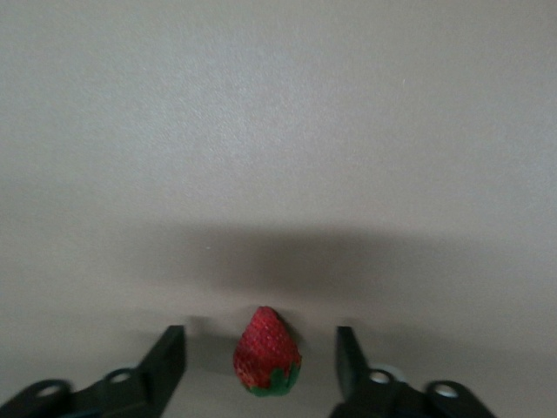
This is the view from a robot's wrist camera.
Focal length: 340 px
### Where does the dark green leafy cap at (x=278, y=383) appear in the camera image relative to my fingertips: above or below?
Below

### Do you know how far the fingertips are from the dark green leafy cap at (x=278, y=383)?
About 0.9 in

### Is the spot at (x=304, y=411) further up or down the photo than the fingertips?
Down

